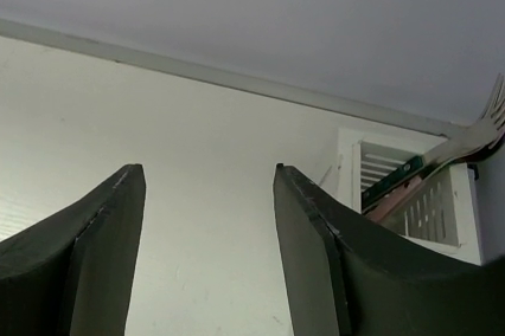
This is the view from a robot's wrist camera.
Which half of the photo could you skip when looking for the part of the white container at (x=416, y=199), right or left? left
If the white container at (x=416, y=199) were pushed to the right in the image, would it end up nearer the photo's centre? no
